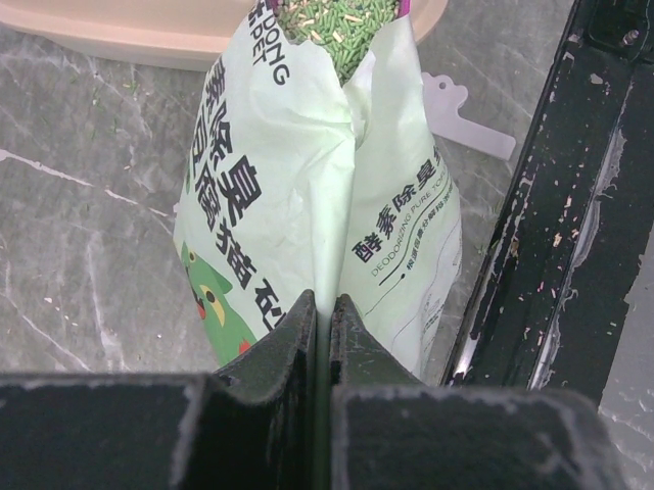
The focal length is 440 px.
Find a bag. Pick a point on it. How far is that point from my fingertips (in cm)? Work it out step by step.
Where the fingertips would meet: at (330, 299), depth ≈ 14.9 cm
Bag: at (318, 206), depth ≈ 14.4 cm
Forward = object depth − fingertip depth = 14.4 − 14.9 = -0.5 cm
Right of the fingertips ≈ -0.4 cm
Down from the fingertips ≈ -3.1 cm
Distance = √(forward² + right² + down²) = √((-0.5)² + (-0.4)² + (-3.1)²) = 3.2 cm
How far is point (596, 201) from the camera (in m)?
0.364
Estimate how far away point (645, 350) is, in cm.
35.3
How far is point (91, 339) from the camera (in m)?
0.357
